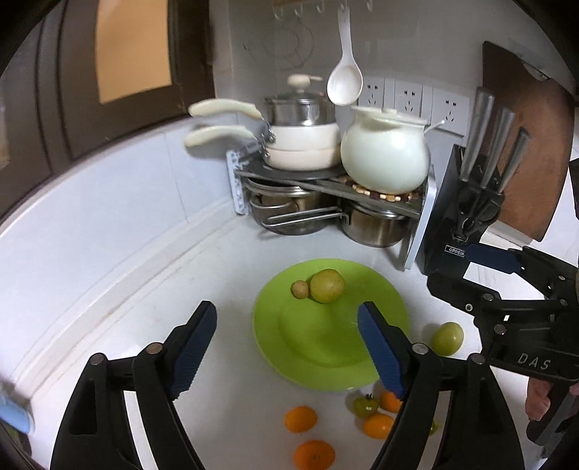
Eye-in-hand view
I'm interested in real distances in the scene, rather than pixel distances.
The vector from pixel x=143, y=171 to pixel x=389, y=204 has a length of 16.1 in.
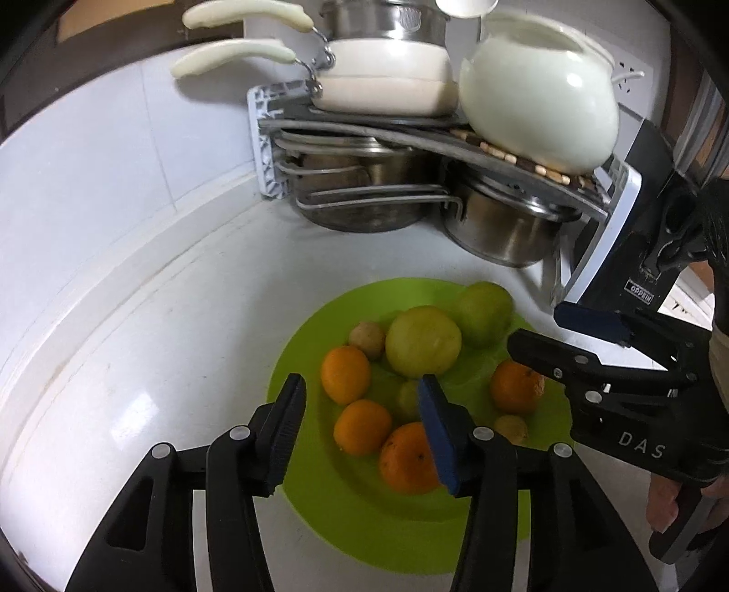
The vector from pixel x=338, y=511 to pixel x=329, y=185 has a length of 10.5 in.
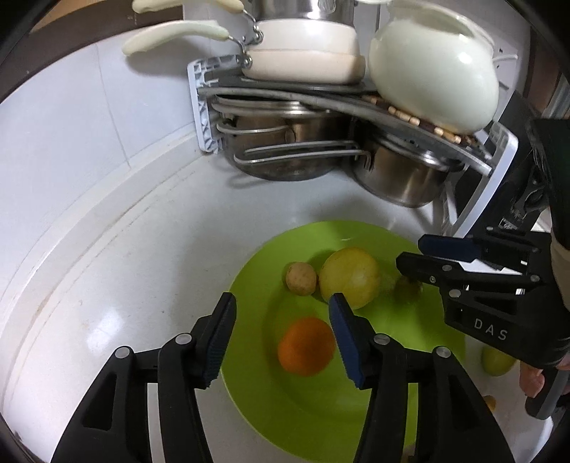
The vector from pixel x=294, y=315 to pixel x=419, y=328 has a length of 4.6 in.
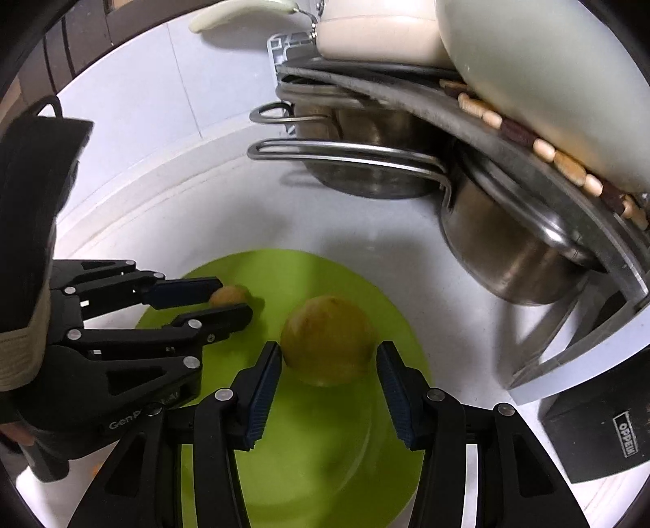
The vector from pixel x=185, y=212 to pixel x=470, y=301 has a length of 12.2 in.
